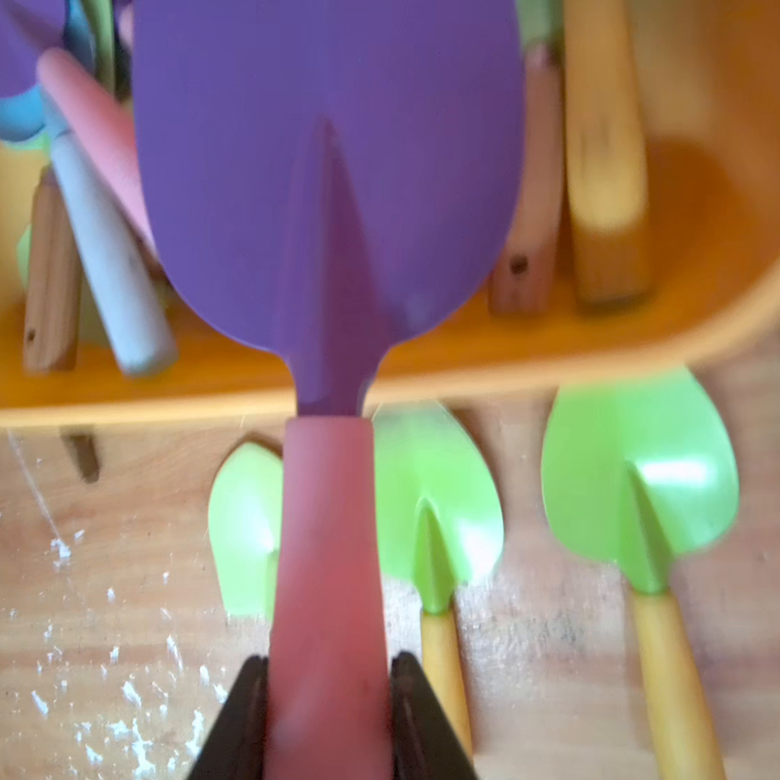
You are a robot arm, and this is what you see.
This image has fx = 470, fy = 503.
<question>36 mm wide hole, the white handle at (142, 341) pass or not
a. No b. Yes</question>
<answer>b.</answer>
